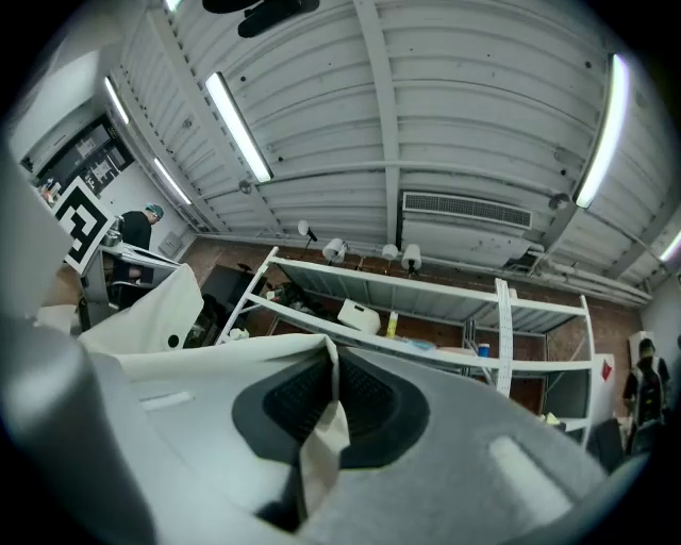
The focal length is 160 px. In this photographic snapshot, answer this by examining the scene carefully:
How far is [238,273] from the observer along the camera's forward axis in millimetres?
1784

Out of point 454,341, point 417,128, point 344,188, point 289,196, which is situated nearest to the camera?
point 417,128

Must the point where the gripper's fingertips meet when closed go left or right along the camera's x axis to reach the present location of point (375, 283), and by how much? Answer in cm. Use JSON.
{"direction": "right", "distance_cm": 29.6}

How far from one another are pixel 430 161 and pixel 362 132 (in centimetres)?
64.7

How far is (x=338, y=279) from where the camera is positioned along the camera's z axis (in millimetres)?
1331

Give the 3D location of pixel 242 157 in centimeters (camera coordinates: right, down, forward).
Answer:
(-126.5, -150.3, 170.8)

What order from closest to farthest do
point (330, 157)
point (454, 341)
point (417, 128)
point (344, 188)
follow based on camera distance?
point (417, 128)
point (454, 341)
point (330, 157)
point (344, 188)

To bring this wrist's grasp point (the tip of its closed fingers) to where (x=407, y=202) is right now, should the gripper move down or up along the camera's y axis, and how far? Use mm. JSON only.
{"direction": "up", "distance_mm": 648}

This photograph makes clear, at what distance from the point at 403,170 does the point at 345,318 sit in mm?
1410

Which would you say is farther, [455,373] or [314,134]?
[314,134]

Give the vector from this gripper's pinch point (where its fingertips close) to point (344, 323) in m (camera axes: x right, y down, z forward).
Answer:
(0.056, 0.302, 0.920)

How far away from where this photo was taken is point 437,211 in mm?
1215

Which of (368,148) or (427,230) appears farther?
(427,230)

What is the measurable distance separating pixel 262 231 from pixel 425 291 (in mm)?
2820

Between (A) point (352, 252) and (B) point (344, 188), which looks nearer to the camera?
(B) point (344, 188)

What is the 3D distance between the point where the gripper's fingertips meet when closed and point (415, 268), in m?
1.238

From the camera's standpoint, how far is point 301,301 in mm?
1187

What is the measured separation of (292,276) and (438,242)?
5.178 ft

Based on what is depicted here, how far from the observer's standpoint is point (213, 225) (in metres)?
3.265

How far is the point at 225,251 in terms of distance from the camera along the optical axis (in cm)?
300.1

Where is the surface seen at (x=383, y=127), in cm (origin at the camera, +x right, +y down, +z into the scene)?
(34.4, -104.3, 92.7)

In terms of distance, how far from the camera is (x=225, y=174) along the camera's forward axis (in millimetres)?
2032

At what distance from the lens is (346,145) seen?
50.60 inches

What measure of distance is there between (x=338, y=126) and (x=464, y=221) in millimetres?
1431

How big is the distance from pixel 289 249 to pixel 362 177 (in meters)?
1.534

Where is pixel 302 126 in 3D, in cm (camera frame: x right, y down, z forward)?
(-32.6, -137.4, 122.4)

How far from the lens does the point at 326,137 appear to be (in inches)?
50.28
